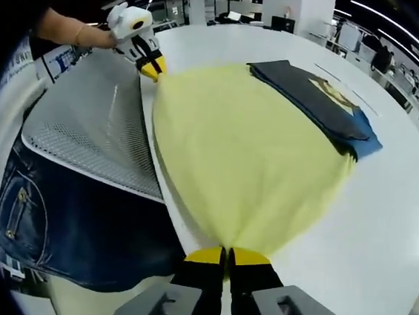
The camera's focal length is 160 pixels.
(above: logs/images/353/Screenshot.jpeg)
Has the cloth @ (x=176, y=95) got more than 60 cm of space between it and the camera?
No

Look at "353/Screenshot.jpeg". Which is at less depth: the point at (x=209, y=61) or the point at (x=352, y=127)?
The point at (x=352, y=127)

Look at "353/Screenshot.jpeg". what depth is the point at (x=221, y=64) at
36.7 cm

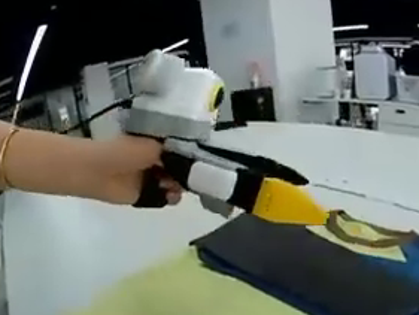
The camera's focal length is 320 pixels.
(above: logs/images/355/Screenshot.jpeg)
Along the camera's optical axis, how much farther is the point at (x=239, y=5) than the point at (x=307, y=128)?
202.2 cm

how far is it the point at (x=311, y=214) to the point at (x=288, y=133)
96.9 cm

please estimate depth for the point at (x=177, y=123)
25.3 cm

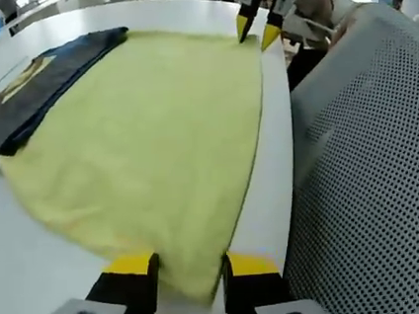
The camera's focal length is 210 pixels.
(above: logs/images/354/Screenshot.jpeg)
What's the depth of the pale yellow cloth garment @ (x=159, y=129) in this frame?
18.4 cm

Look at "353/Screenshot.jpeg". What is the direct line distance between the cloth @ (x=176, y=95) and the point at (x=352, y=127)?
32.6 cm

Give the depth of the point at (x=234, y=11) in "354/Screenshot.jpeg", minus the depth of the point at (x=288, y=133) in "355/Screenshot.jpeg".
-66.6 cm

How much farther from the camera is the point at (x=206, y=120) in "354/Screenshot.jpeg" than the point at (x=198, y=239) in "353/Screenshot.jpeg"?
5.8 cm

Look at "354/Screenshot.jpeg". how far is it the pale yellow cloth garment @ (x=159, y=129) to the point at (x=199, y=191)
7.2 cm

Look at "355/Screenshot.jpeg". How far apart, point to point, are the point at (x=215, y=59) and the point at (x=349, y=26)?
344.8 cm

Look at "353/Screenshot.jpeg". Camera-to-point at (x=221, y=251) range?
9.6 cm

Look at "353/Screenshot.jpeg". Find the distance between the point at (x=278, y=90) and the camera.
25.6 cm

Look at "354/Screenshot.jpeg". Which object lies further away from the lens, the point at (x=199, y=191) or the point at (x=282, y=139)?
The point at (x=282, y=139)

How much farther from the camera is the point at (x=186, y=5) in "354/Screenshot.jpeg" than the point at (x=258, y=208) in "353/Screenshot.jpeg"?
35.7 cm

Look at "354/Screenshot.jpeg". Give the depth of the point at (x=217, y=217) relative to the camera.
13.9 cm

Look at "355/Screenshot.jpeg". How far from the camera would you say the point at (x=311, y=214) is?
20.0 cm

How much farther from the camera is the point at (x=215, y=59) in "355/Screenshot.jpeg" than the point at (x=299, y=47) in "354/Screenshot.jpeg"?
218.2 cm

